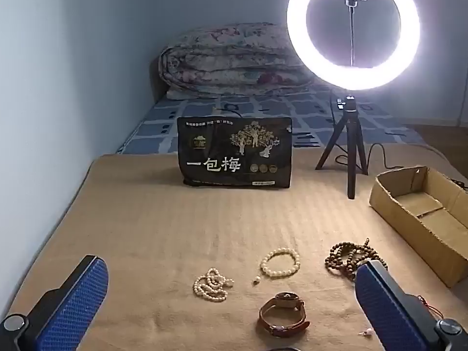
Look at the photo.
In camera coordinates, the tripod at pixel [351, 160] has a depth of 58.6 cm.
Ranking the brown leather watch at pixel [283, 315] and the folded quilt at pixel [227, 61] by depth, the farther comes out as the folded quilt.
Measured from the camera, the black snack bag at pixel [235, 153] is 61.6 cm away.
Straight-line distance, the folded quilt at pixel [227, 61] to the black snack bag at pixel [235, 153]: 77.9 cm.
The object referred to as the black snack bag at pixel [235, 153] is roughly 23.7 cm long.
